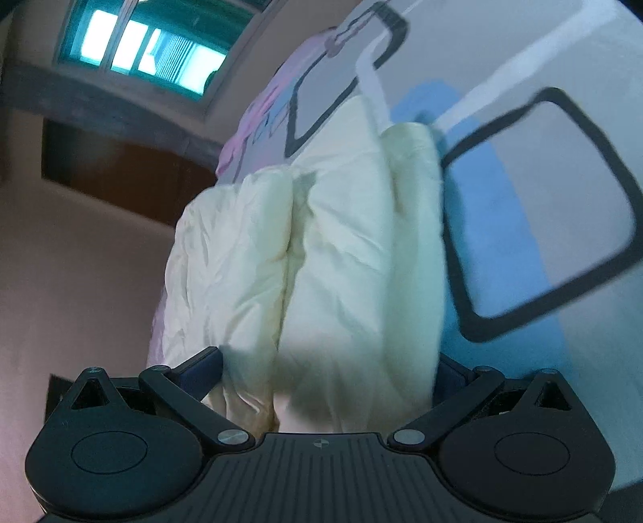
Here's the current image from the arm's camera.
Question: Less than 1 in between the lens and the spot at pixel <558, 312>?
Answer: No.

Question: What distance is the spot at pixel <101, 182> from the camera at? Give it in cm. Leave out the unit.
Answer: 203.7

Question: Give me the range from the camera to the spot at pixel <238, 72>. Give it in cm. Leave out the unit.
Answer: 154.0

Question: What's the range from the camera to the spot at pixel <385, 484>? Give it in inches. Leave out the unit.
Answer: 1.8

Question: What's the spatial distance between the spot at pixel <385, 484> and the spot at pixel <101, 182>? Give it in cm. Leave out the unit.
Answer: 295.0

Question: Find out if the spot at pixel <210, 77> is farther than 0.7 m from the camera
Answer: Yes.

